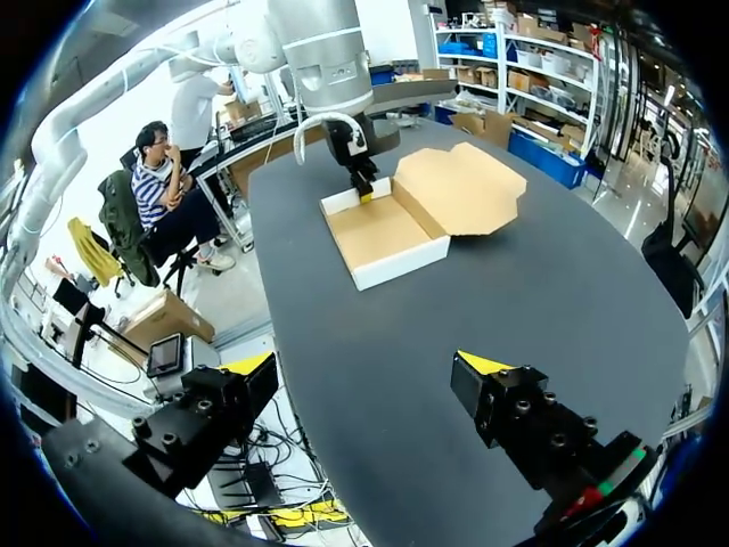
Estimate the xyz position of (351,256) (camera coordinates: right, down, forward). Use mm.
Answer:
(-25, -26, 369)

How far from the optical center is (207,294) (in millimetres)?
1424

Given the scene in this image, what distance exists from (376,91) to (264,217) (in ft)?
5.747

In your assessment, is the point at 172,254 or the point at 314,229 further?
the point at 172,254

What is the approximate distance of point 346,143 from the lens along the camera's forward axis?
12.17 inches

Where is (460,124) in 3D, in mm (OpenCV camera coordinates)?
(902, -1440, 1864)

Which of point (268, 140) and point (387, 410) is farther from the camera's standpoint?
point (268, 140)

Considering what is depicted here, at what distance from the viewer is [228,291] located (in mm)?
1399

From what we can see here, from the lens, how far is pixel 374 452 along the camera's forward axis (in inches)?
7.76

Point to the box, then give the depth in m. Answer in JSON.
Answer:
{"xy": [386, 234], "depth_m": 0.389}

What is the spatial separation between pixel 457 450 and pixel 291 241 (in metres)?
0.409

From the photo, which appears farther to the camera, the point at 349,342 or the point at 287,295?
the point at 287,295

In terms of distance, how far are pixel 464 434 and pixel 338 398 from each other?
0.143 meters

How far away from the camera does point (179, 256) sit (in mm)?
1425

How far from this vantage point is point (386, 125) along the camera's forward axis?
34.4 centimetres

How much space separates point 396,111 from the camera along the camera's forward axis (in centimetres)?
249.1

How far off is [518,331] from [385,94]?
2.100 meters

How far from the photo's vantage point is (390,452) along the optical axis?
19.5 centimetres
